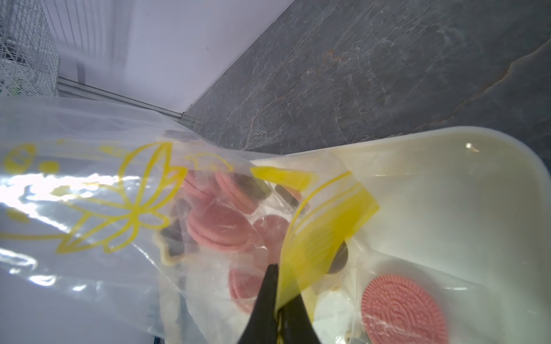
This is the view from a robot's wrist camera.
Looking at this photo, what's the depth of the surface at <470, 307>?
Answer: 3.9 in.
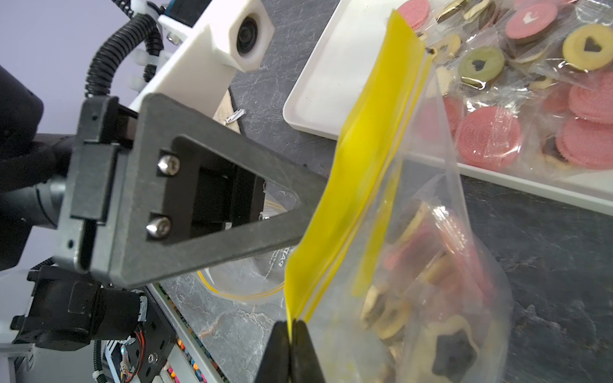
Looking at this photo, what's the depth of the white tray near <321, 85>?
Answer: 15.2 in.
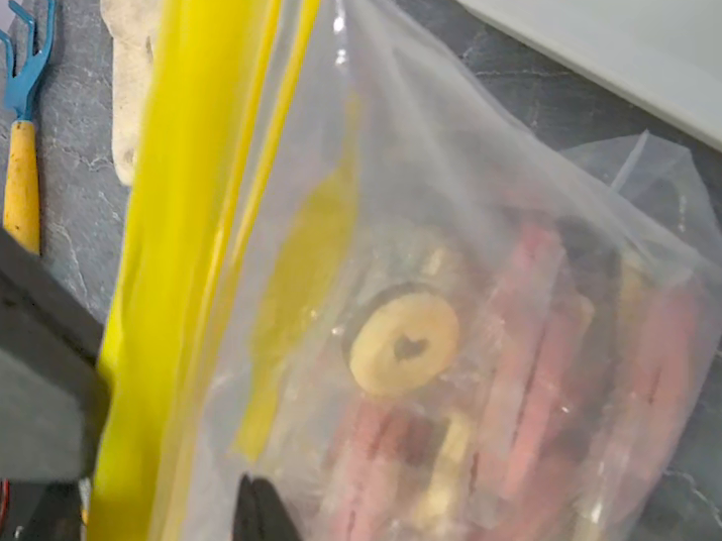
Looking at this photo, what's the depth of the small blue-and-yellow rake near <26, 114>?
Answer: 17.5 in.
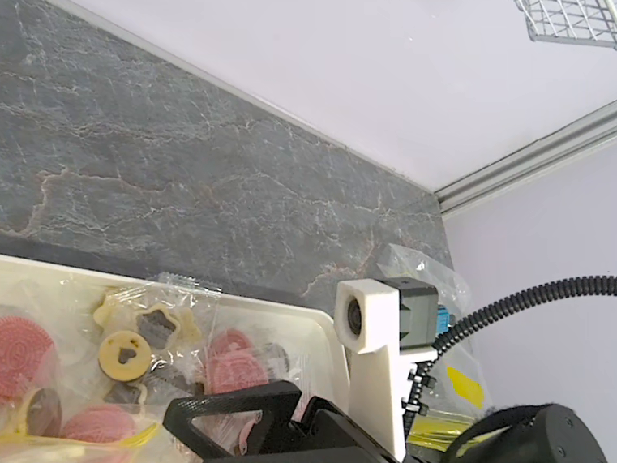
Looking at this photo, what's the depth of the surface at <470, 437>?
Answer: 10.4 in.
